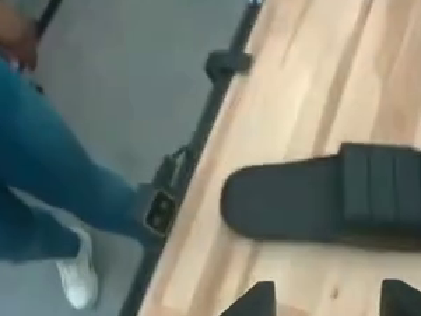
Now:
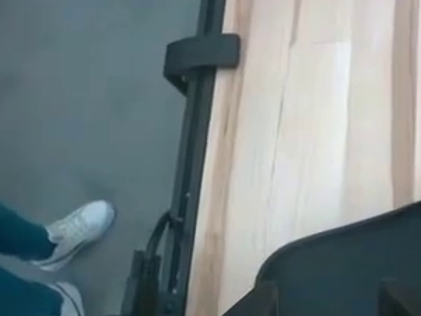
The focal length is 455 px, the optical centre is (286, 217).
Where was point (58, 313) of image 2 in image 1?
[74, 255]
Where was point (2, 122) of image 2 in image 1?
[64, 90]
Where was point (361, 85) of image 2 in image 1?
[311, 97]
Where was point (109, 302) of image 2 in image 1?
[116, 254]
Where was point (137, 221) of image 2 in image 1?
hidden
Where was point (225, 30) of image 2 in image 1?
[246, 50]
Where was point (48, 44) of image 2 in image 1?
[118, 35]
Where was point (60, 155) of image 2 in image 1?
[105, 127]
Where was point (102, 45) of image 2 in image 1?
[162, 46]
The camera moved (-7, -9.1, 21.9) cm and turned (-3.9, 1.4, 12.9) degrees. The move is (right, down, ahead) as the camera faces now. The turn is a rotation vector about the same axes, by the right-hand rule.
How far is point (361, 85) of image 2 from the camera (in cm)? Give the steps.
In image 1: (311, 97)
Lens distortion: small
With the camera's turn undone = (311, 97) rotated by (3.9, -1.4, -12.9) degrees = (269, 62)
Shift in x = 269 - 361 = -92 px
Pixels from centre = 269 - 286 = -17 px
Depth = (focal length · move right - pixels from centre · move ahead) / shift = (455 · (-7) - (-17) · 21.9) / (-92) = (-3185 - (-372.3)) / (-92) = -2812.7 / (-92) = 30.6 cm
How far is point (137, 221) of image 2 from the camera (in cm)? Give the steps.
In image 1: hidden, so can't triangulate
Depth by eye ≈ 126.8 cm
